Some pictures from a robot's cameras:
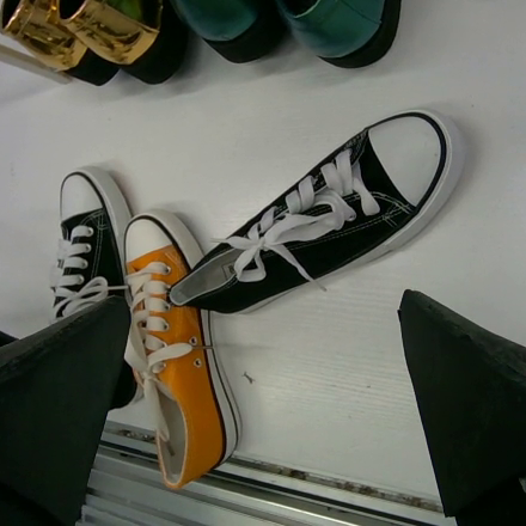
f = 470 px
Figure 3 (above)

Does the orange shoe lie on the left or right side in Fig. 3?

left

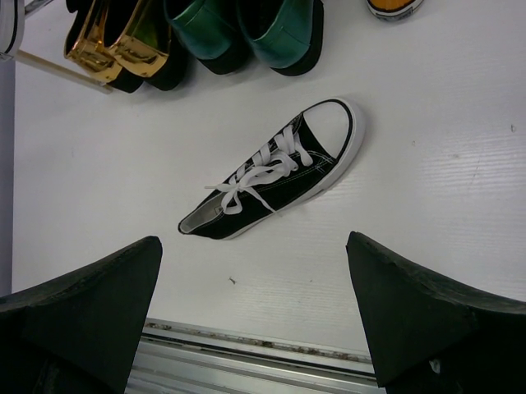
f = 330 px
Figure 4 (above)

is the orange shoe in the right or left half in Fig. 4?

right

